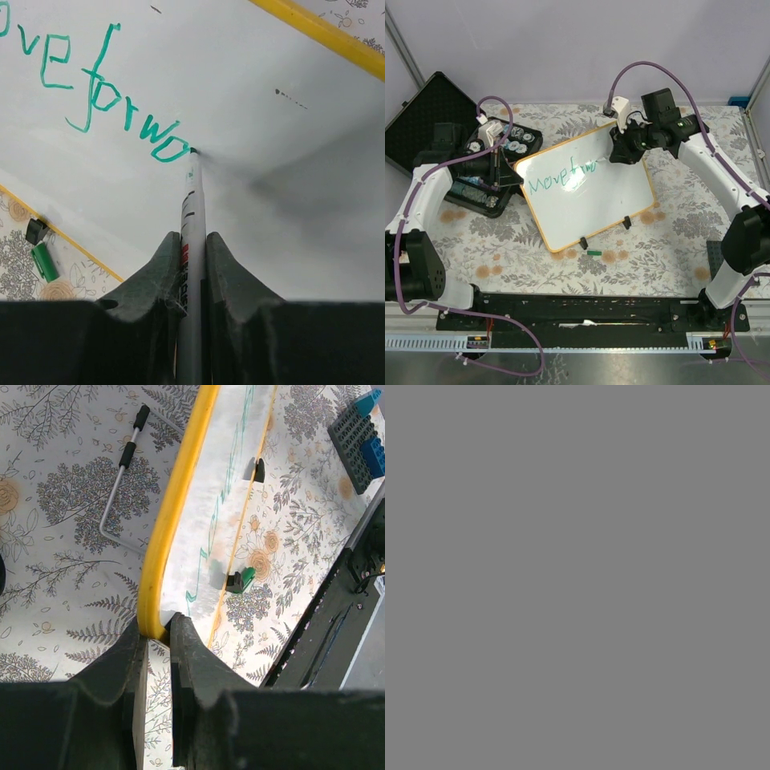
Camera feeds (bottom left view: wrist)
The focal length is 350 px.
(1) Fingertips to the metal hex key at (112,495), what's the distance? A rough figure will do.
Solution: 222 mm
